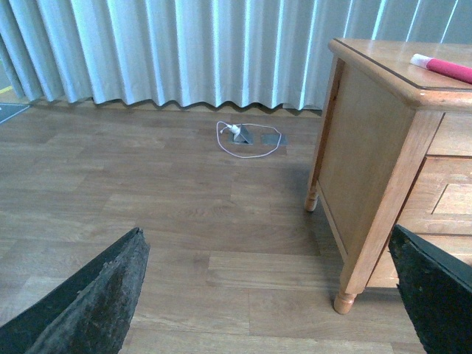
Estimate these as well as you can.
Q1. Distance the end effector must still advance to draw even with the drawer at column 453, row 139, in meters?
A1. 0.297 meters

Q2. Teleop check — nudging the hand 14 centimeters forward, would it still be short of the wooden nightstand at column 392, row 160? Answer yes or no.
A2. yes

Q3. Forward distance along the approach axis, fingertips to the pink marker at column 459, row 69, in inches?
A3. 13.1 inches

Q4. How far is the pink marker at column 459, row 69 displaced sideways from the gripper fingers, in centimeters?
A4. right: 28.9 centimeters

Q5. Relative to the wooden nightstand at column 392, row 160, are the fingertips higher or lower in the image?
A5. lower

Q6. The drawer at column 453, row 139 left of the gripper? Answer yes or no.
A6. no

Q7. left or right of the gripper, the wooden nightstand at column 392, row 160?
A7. right

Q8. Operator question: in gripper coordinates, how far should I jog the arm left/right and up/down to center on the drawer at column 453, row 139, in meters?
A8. right: 0.290 meters; down: 0.084 meters

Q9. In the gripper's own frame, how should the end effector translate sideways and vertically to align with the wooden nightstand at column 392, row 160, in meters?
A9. right: 0.223 meters; down: 0.123 meters

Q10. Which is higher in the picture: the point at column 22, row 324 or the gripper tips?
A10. the gripper tips

